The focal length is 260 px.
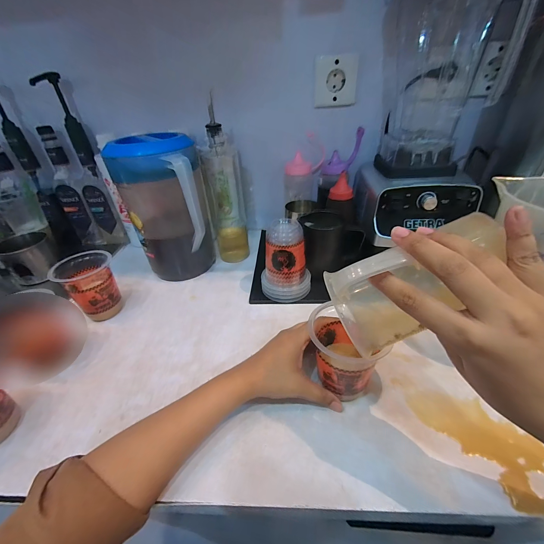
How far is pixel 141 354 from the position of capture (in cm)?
40.4

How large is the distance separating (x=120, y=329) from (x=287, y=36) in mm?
640

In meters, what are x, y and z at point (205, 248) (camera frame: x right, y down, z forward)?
(-0.144, -0.052, 0.575)

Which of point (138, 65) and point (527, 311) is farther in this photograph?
point (138, 65)

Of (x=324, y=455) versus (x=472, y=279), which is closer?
(x=472, y=279)

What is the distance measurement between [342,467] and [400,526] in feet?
0.239

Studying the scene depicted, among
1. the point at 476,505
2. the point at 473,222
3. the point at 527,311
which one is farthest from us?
the point at 476,505

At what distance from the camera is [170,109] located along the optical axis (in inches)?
23.83

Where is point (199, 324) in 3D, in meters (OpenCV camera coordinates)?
(-0.124, 0.090, 0.451)

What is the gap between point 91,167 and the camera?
629 millimetres

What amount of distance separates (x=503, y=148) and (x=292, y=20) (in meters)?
0.468

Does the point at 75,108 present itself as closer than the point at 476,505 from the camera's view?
No

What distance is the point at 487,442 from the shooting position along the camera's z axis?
28.8 centimetres

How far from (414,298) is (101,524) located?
12.00 inches

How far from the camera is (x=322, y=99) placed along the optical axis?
1.851 ft

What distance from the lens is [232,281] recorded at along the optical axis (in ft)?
1.803

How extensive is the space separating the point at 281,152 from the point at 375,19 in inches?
11.20

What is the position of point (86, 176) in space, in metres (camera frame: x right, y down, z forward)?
(-0.441, -0.227, 0.630)

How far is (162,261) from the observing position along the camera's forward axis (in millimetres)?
558

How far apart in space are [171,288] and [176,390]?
0.237 metres

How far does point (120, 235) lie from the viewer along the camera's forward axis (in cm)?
69.6

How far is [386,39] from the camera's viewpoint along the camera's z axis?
50.1cm

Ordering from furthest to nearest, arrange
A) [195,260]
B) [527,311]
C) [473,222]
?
[195,260] → [473,222] → [527,311]
